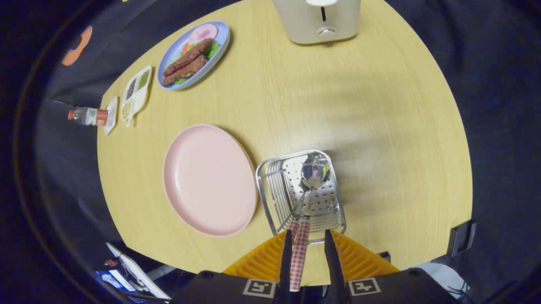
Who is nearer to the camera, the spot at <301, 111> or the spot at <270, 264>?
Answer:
spot at <270, 264>
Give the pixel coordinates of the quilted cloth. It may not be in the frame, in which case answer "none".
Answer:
none
